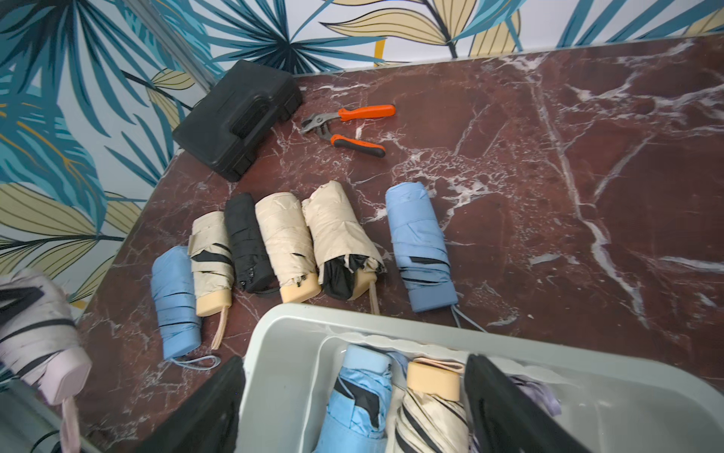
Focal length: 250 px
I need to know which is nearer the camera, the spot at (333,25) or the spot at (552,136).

the spot at (552,136)

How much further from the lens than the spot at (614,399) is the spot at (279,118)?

34.6 centimeters

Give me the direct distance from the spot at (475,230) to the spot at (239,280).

34.2 centimeters

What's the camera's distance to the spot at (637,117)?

33.9 centimeters

